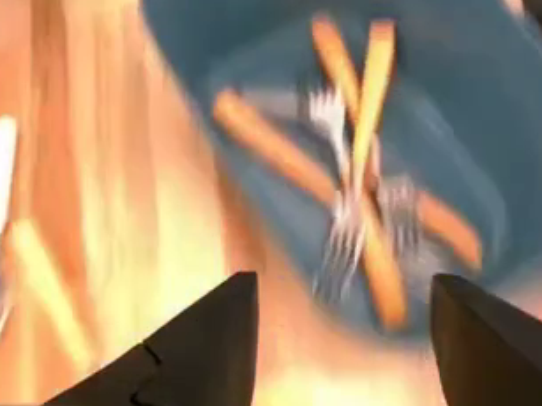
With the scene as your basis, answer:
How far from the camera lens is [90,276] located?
0.39 metres

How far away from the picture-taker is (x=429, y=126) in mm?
436

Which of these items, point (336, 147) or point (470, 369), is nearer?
point (470, 369)

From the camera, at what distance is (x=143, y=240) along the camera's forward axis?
399 mm

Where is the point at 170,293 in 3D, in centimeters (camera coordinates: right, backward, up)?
(-6.7, -38.7, -6.1)

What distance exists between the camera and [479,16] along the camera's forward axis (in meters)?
0.35

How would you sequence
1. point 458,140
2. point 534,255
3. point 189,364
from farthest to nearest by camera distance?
point 458,140 → point 534,255 → point 189,364

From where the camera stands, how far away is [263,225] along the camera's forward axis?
403mm

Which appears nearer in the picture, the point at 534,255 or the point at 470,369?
the point at 470,369

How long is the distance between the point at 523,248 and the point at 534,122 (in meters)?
0.09

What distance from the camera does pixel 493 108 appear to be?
1.239 ft

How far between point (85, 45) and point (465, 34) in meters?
0.28

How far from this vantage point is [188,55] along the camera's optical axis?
39.8 cm

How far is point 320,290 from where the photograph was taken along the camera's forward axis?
380mm

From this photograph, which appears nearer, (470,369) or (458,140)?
(470,369)

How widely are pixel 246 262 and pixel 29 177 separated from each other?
0.548ft

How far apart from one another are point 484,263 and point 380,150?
110 mm

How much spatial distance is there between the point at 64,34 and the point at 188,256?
0.21 meters

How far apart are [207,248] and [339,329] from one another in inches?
4.17

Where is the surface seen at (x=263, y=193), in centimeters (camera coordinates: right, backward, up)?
(-0.5, -41.4, 0.7)

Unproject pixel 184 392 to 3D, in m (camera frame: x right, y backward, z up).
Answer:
(-0.009, -0.063, -0.021)

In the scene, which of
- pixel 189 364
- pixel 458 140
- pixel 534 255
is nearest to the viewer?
pixel 189 364

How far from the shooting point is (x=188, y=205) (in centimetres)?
40.8
